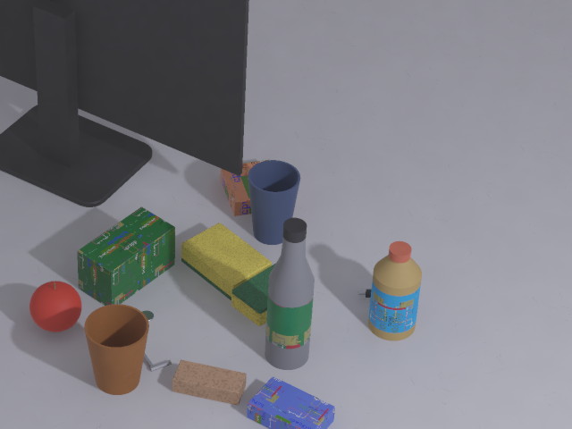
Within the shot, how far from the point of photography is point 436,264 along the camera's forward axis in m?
2.692

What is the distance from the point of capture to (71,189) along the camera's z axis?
9.077 ft

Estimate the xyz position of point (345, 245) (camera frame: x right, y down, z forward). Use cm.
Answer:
(8.6, 4.5, 271.4)

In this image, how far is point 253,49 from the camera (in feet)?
10.088

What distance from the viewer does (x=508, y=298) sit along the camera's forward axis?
2.643 metres

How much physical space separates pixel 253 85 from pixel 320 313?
53.5 cm

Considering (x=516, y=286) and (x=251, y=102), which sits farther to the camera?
(x=251, y=102)

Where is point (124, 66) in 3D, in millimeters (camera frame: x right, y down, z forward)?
(-229, -210, 2658)

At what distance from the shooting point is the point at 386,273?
8.225ft

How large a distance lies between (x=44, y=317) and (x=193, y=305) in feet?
0.710

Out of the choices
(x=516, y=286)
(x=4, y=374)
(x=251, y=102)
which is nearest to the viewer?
(x=4, y=374)

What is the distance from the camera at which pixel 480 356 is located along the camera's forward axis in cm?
255.2

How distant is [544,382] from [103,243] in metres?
0.632

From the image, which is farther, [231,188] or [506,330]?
[231,188]

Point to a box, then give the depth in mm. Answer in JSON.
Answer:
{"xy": [289, 407], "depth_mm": 2422}

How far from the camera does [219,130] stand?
2628 millimetres

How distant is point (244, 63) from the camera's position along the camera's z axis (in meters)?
2.533

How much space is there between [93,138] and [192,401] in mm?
566
